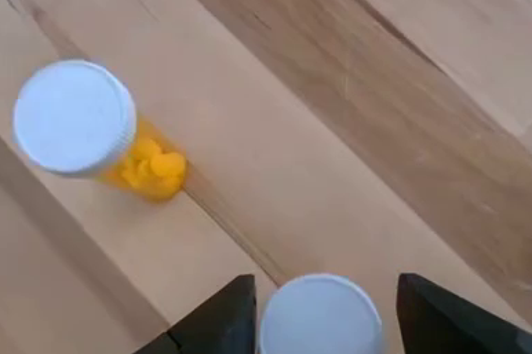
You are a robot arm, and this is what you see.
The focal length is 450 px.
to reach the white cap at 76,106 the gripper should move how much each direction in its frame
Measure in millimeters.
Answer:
left: 59 mm, up: 43 mm, forward: 6 mm
